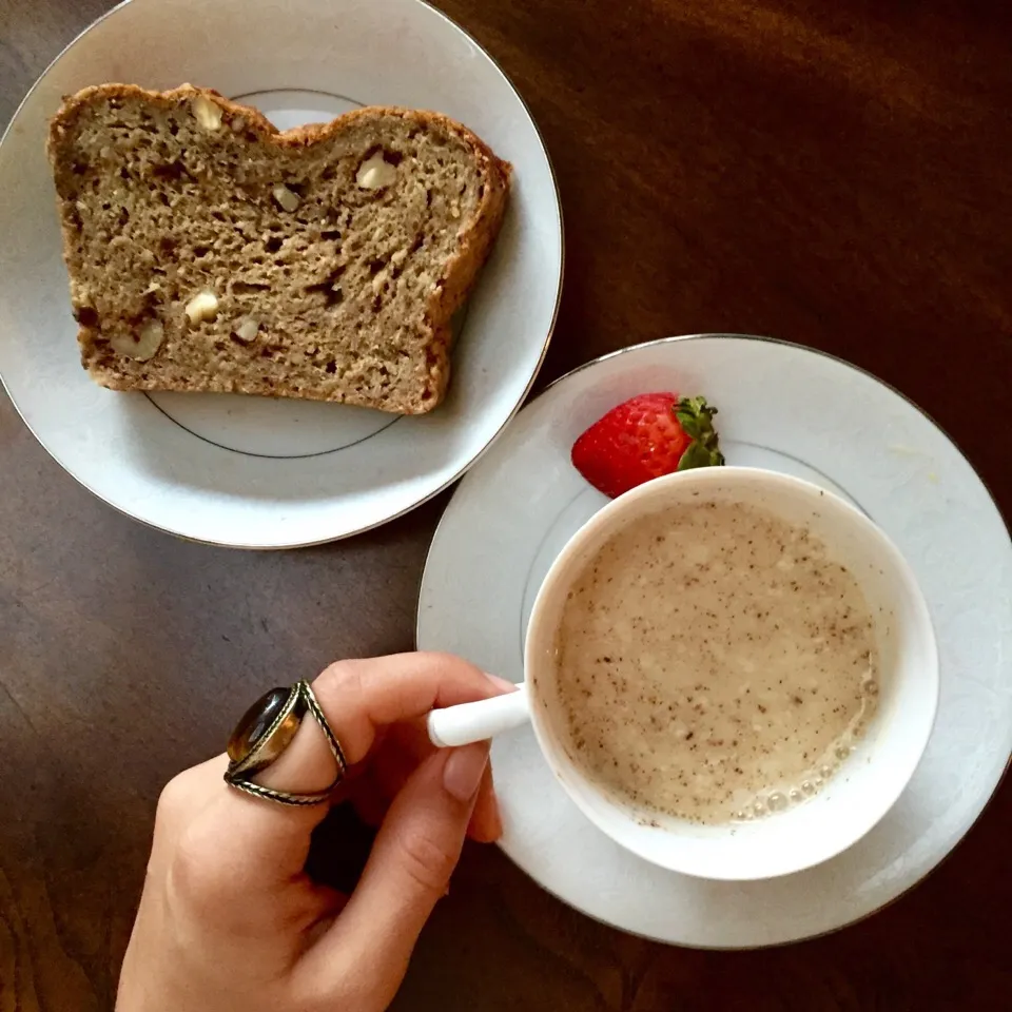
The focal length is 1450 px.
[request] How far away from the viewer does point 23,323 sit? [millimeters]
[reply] About 396 mm.
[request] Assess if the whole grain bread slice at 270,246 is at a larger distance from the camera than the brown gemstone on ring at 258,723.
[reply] Yes.
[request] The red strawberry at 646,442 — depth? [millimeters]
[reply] The red strawberry at 646,442 sits about 354 mm away.
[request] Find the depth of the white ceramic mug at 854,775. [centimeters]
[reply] Maybe 33.6 cm.
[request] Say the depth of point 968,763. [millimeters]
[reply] Estimated at 354 mm.
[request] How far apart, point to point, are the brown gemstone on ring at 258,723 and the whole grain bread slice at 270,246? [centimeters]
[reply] About 13.2 cm apart.
